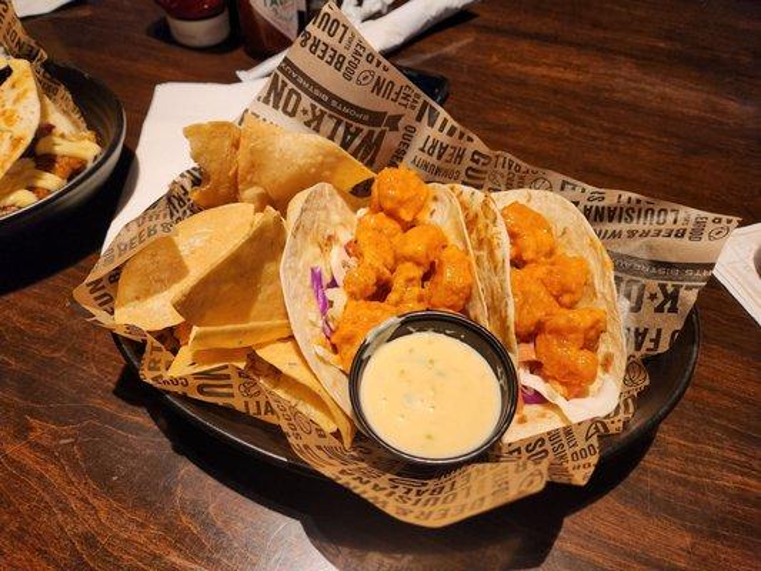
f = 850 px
**Question:** open gripper how much for the dipping sauce cup in cm? Number only.
**Answer:** 7

**Question:** I'm curious how long the tortilla chip at (176, 264) is. (Unit: cm) Number only.
**Answer:** 9

**Question:** Can you tell me whether the white napkin at (172, 140) or the flour tortilla at (594, 297) is closer to the camera?
**Answer:** flour tortilla

